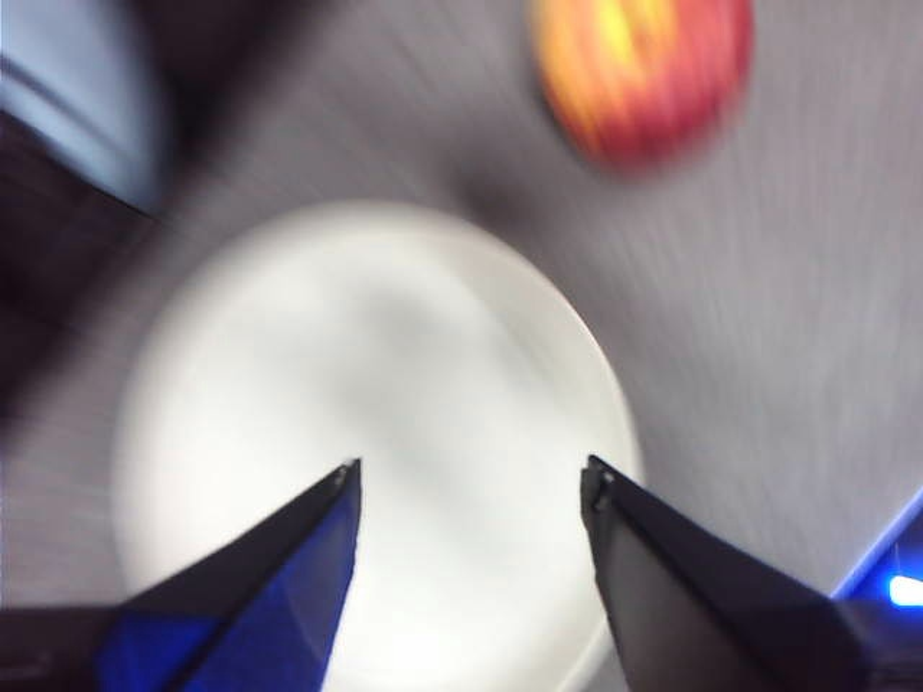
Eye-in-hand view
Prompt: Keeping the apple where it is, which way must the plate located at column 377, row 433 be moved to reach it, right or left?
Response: Right

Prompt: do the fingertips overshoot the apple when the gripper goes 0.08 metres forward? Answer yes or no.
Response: No

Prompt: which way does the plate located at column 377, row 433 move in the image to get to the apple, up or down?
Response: Up

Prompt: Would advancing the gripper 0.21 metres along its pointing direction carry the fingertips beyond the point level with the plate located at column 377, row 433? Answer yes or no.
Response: Yes

